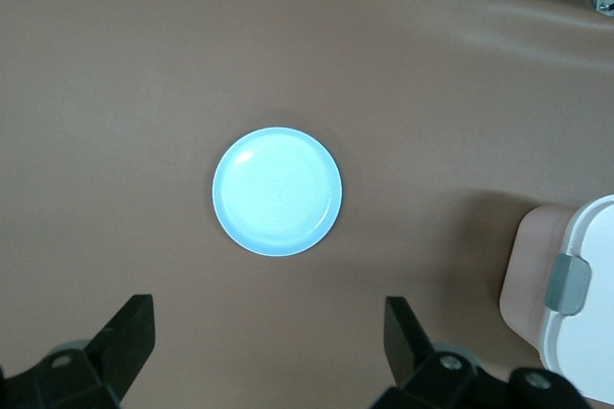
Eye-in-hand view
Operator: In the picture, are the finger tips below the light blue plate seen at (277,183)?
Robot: Yes.
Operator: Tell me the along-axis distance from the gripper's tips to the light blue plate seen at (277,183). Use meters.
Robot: 0.416 m.
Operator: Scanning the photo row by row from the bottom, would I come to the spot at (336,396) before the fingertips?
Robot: Yes.
